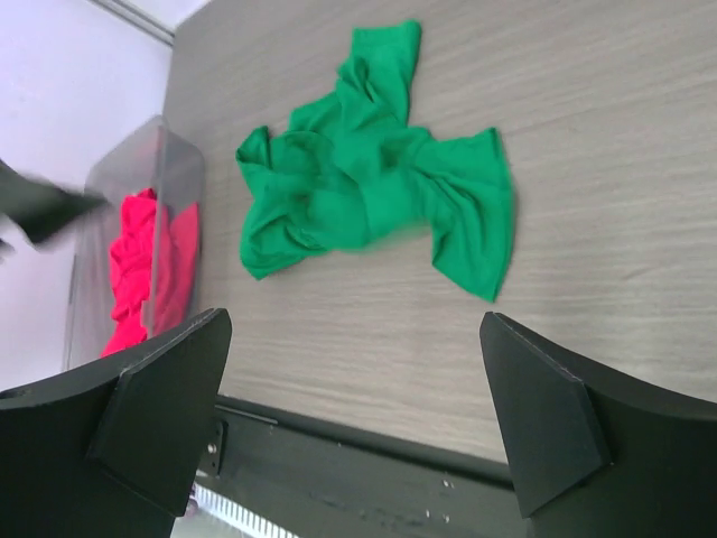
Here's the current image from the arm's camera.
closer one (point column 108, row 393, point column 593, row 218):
point column 108, row 393
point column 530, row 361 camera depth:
10.8 centimeters
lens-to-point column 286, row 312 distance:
53.4 centimeters
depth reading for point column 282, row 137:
56.0 centimeters
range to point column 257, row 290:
57.7 centimeters
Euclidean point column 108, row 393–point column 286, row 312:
45.7 centimeters
